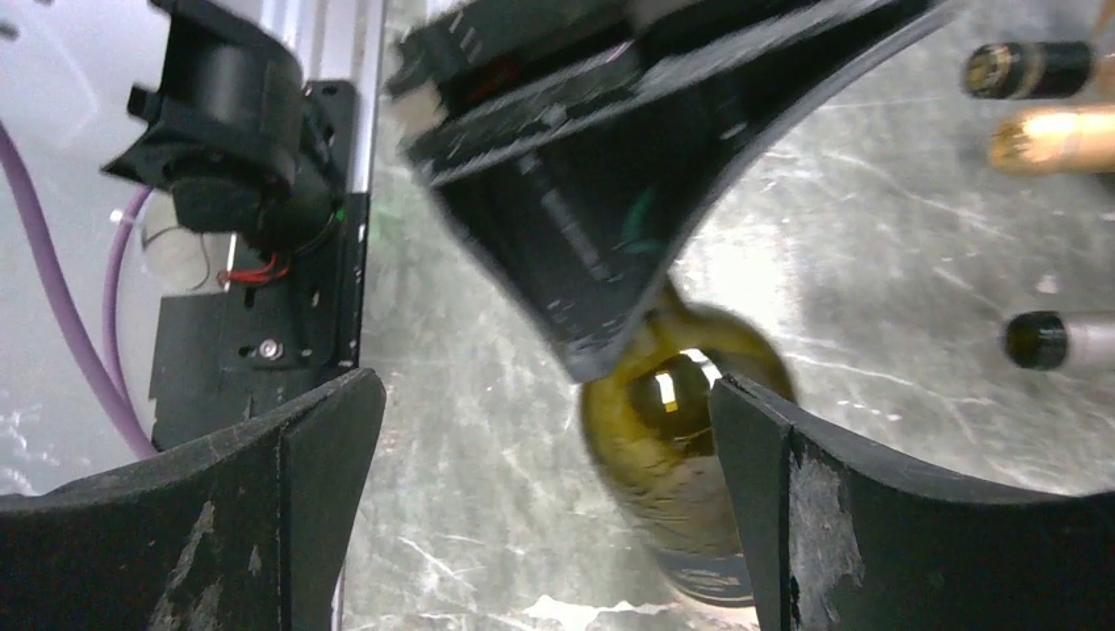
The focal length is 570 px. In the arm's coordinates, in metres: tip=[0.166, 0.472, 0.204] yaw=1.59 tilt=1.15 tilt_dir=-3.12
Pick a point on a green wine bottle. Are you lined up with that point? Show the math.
Green wine bottle: at (644, 406)
Where the gripper would land if lowered vertically: (561, 437)
Gap right in the picture ≈ 0.028 m
Gap up in the picture ≈ -0.004 m
Picture right, in the arm's axes = (cos(yaw), sin(yaw)) = (cos(1.59), sin(1.59)) = (-0.019, 1.000)
Picture up, in the arm's axes = (-sin(yaw), cos(yaw)) = (-1.000, -0.019)
Move = gap right * picture right + gap up * picture up = 0.028 * (-0.019, 1.000) + (-0.004) * (-1.000, -0.019) = (0.003, 0.028) m
New position = tip + move = (0.166, 0.472) + (0.003, 0.028) = (0.169, 0.500) m
Distance to move = sqrt(0.003^2 + 0.028^2) = 0.028 m
Lined up (within 0.02 m)? 0.028 >= 0.02, so no
